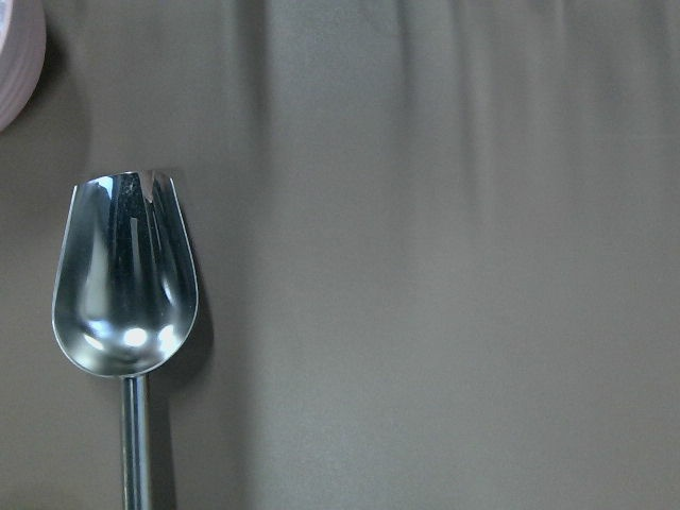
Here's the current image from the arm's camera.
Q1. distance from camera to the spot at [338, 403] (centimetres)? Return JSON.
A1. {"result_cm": 37.4}

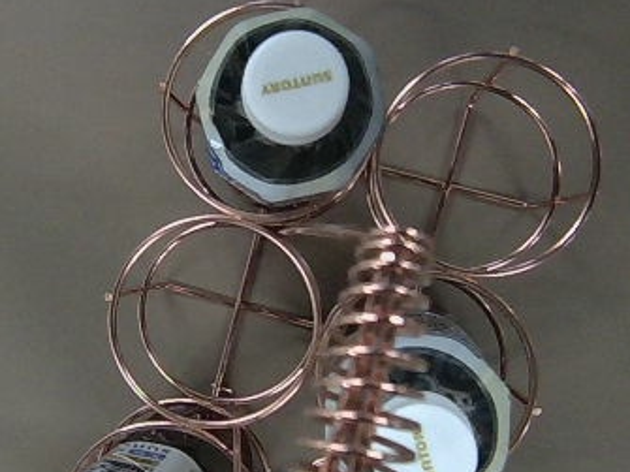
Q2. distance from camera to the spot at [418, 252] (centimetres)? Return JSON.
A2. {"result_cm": 28.6}

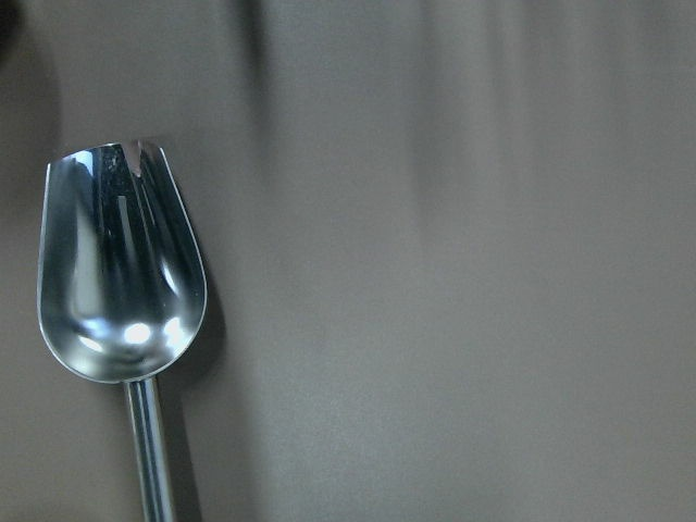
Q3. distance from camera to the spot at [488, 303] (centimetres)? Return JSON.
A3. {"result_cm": 34.9}

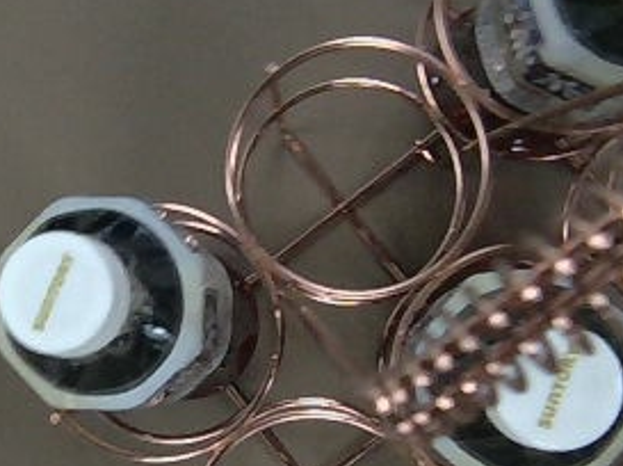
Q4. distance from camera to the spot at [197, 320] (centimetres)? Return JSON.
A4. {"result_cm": 32.0}

